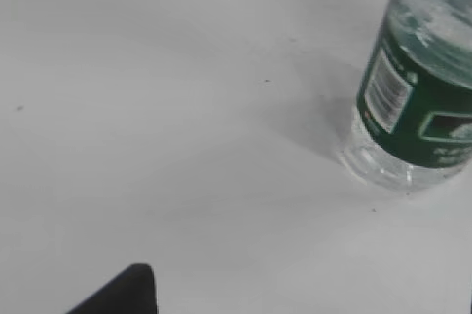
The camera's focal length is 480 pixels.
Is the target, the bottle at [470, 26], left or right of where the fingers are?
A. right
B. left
A
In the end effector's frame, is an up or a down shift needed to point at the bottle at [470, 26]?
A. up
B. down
A
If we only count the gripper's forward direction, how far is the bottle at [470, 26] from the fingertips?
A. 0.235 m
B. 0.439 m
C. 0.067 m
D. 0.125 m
C
